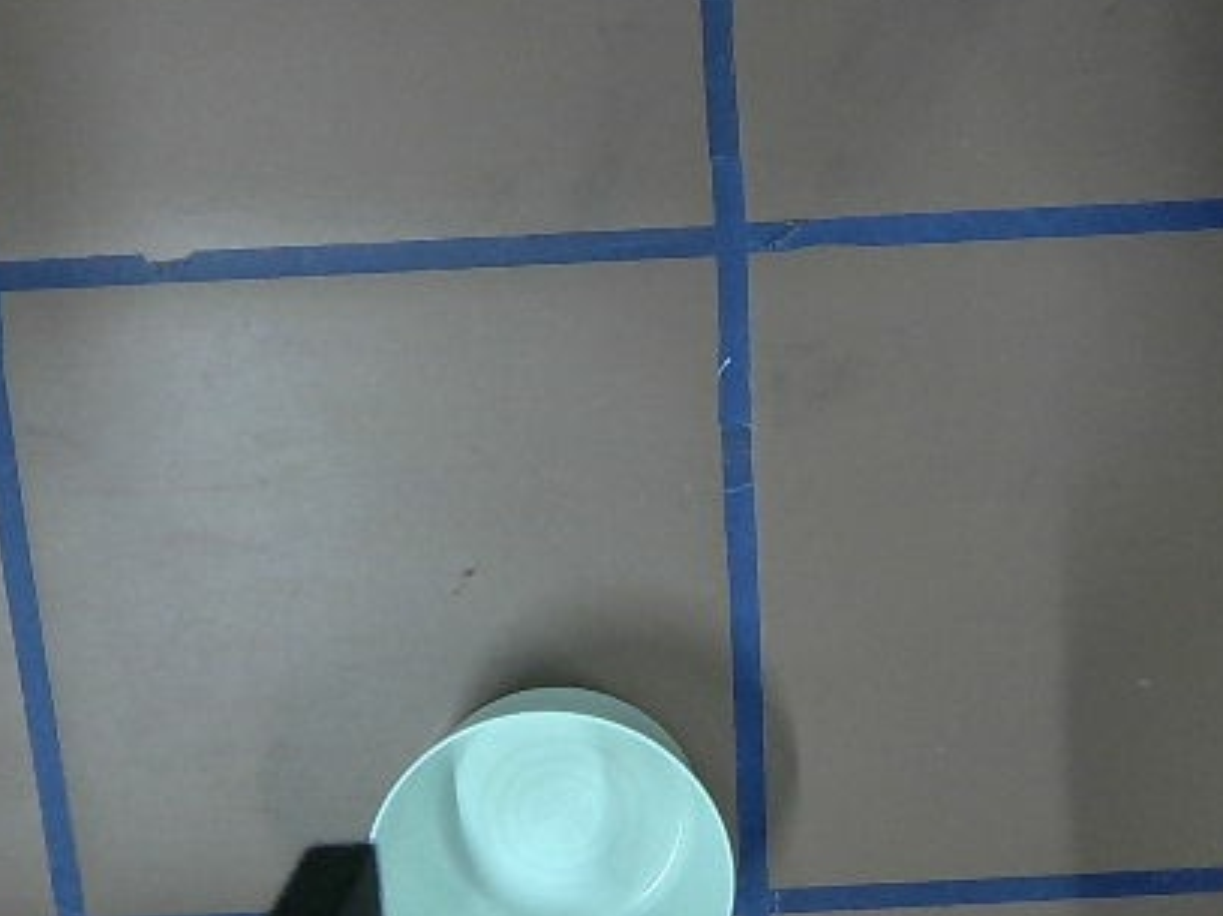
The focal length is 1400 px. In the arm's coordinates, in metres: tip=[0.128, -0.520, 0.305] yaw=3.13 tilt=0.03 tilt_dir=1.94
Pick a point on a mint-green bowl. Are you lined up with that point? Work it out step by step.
Mint-green bowl: pixel (554, 869)
Where the gripper would land: (727, 420)
Gap right in the picture ≈ -0.064 m
Gap up in the picture ≈ -0.161 m
Picture right, in the arm's axes = (cos(yaw), sin(yaw)) = (cos(3.13), sin(3.13)) = (-1.000, 0.012)
Picture up, in the arm's axes = (-sin(yaw), cos(yaw)) = (-0.012, -1.000)
Move = gap right × picture right + gap up × picture up = -0.064 × (-1.000, 0.012) + (-0.161) × (-0.012, -1.000) = (0.066, 0.160) m
New position = tip + move = (0.128, -0.520) + (0.066, 0.160) = (0.194, -0.360) m
Distance to move = √(0.066² + 0.160²) = 0.173 m
Lined up (within 0.02 m)? 0.173 ≥ 0.02, so no
